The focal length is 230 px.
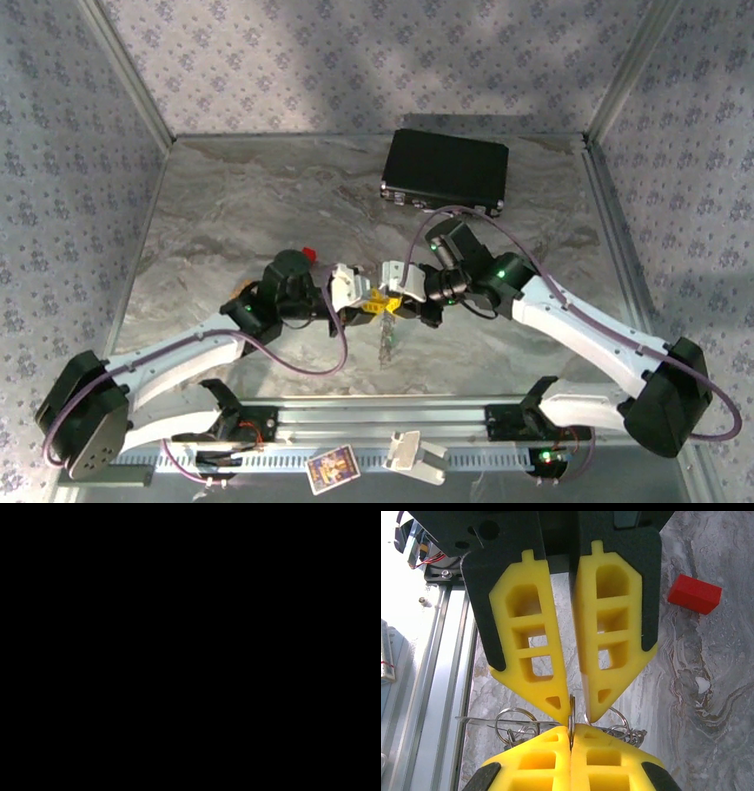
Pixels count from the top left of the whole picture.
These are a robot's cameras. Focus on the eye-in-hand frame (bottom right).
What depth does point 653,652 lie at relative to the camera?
3.20 inches

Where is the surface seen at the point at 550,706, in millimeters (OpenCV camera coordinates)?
(-6, 20, 83)

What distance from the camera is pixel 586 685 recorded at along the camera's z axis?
0.290 ft

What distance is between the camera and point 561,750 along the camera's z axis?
0.071 metres

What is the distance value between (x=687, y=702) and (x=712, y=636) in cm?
10.6

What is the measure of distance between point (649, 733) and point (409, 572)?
405 millimetres

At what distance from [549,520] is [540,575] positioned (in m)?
0.024

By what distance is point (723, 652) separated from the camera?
306mm

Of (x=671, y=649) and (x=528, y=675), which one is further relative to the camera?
(x=671, y=649)

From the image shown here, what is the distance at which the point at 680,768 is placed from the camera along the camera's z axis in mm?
251

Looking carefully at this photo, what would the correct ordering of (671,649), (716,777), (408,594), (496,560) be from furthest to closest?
(408,594), (671,649), (716,777), (496,560)

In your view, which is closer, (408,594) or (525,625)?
(525,625)

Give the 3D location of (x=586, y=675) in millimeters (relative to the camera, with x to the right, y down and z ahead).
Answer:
(7, 9, 83)

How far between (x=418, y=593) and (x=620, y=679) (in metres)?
0.356

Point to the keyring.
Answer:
[571, 705]

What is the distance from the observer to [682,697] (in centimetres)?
28.1

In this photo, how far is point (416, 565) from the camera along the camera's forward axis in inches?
13.22

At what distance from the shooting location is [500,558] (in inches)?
2.70
